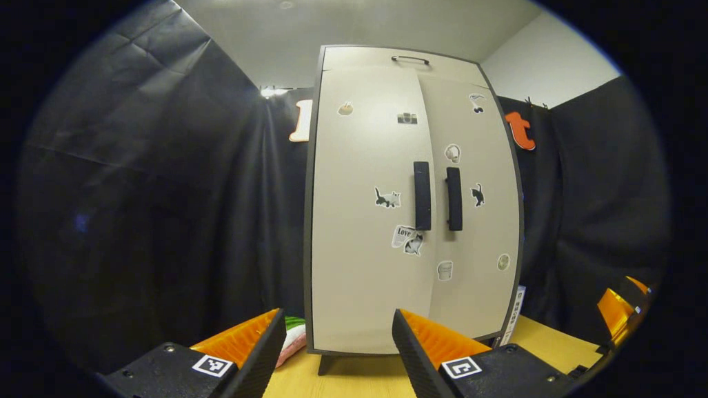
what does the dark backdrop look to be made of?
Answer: Black fabric or plastic sheeting
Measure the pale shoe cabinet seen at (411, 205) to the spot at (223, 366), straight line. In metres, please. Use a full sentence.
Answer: Between the pale shoe cabinet seen at (411, 205) and the spot at (223, 366), the distance is 0.371 m.
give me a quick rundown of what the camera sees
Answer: A tall off-white cabinet with two doors, black handles and scattered stickers stands in the middle on a yellow surface. Dark sheeting hangs around it, with an orange letter on either side. Gripper fingers with orange pads and black-and-white markers poke in from the bottom.
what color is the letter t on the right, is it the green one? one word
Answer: Orange
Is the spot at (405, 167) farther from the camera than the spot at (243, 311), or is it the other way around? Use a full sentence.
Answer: Between the spot at (405, 167) and the spot at (243, 311), the one lying at greater depth is the spot at (243, 311).
